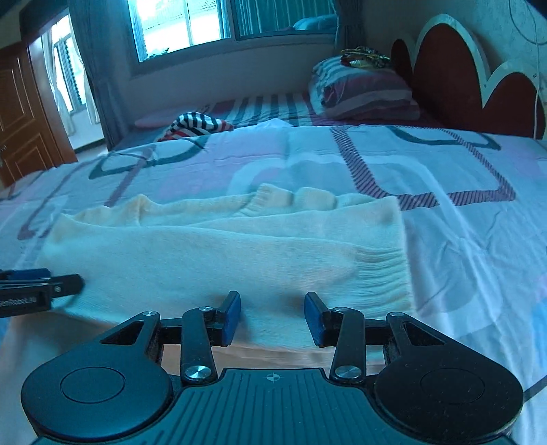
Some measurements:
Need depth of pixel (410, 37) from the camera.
1040 mm
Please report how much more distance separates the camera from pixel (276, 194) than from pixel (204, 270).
70 mm
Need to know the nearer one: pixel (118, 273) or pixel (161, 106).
Pixel (118, 273)
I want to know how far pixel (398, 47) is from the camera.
1216 mm
